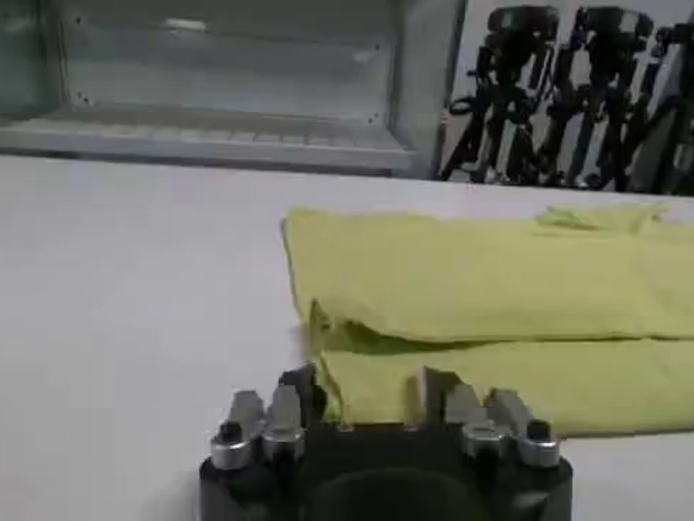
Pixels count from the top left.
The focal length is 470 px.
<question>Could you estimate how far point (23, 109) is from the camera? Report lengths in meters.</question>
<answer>Somewhere near 1.1 m.</answer>
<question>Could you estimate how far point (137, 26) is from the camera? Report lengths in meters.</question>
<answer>Somewhere near 1.2 m.</answer>
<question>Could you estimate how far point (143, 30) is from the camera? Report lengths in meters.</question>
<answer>Somewhere near 1.2 m.</answer>
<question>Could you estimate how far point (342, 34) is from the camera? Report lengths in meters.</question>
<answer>Somewhere near 1.3 m.</answer>
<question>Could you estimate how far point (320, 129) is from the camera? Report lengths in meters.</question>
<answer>Somewhere near 1.2 m.</answer>
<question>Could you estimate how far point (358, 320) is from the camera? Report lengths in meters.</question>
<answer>Somewhere near 0.3 m.</answer>
